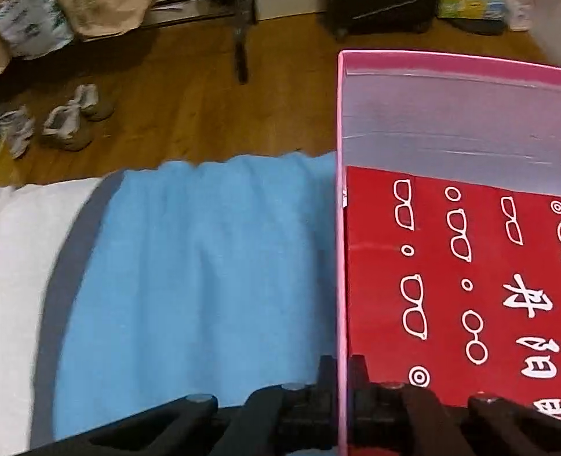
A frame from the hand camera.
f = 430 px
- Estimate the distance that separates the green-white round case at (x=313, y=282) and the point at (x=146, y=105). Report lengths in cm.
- I don't see the green-white round case anywhere in the frame.
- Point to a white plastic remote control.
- There isn't a white plastic remote control in this view.
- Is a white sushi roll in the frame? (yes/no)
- No.
